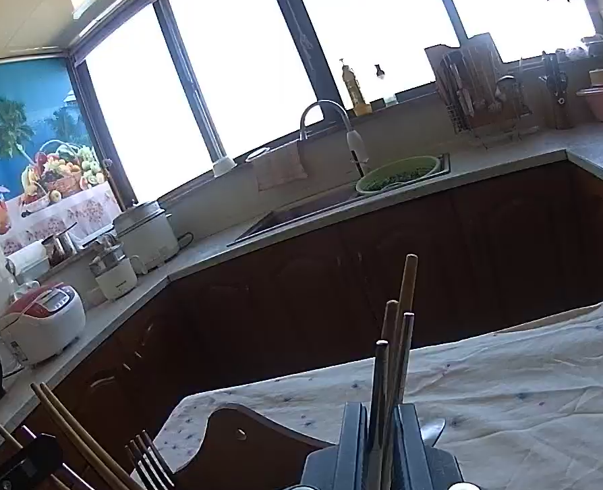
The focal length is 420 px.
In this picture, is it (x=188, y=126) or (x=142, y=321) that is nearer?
(x=142, y=321)

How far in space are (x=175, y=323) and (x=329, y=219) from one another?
0.711m

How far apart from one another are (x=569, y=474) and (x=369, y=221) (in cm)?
103.7

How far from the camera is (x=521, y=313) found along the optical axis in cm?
116.2

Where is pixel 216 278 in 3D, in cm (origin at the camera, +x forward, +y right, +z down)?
(147.7, -30.9, 11.4)

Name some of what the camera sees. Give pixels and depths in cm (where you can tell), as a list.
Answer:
- metal chopstick (378, 385)
- fork (152, 463): 21.0 cm
- rice cooker (41, 321): 108.4 cm

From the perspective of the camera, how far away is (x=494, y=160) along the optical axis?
1.122m

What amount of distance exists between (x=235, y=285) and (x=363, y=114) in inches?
33.60

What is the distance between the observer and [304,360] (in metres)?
1.485

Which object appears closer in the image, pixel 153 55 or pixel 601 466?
pixel 601 466

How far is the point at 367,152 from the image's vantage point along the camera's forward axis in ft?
5.444

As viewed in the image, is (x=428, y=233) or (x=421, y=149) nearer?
(x=428, y=233)

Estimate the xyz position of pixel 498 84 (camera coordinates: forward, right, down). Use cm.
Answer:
(126.0, 65.2, -58.6)

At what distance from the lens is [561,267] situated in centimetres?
106.8

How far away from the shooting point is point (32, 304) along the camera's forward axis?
3.650 ft

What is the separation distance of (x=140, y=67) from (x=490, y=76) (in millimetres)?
1832

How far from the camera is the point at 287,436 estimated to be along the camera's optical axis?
0.176 m

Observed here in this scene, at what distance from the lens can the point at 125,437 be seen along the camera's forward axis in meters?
1.126
